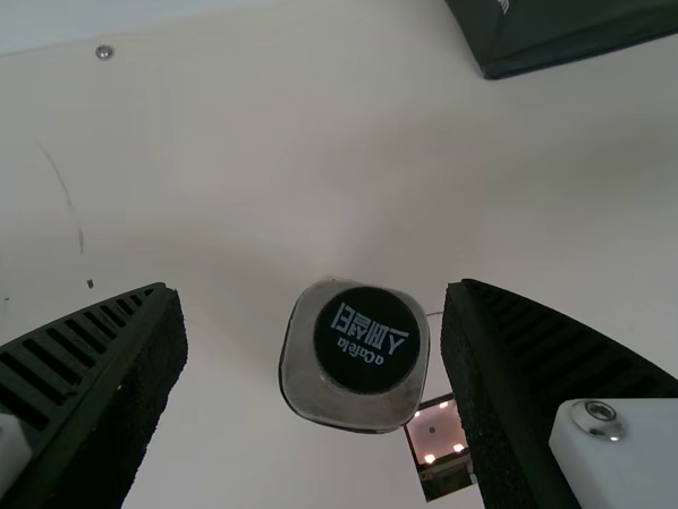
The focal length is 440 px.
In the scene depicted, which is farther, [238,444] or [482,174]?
[482,174]

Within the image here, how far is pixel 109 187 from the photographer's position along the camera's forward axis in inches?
13.67

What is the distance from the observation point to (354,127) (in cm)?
37.1

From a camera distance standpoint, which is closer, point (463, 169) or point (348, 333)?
point (348, 333)

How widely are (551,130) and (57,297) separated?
41.7cm

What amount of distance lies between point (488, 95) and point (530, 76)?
0.155 ft

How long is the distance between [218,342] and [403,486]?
0.159 meters

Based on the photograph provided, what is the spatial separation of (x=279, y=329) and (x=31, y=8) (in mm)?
321

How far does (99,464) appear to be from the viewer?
2.93 inches

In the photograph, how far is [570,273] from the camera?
1.116 feet

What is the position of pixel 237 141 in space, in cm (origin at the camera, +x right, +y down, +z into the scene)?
(-8.3, -9.3, 36.3)

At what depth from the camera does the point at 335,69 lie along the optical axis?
15.28 inches

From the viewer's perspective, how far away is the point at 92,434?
7.2 centimetres

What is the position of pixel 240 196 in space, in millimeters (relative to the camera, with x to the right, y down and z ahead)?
(-77, -45, 349)

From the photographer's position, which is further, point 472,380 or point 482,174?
point 482,174

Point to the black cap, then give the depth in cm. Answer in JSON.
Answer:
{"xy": [366, 340], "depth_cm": 15.0}

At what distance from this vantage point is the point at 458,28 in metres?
0.408

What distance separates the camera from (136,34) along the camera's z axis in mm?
390
